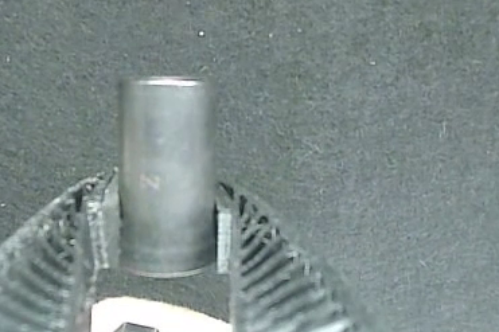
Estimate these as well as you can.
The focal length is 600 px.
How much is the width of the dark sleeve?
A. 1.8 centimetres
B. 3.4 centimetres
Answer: A
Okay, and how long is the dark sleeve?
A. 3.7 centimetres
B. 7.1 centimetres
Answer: A
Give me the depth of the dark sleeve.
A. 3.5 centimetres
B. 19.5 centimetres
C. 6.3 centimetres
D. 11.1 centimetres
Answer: D
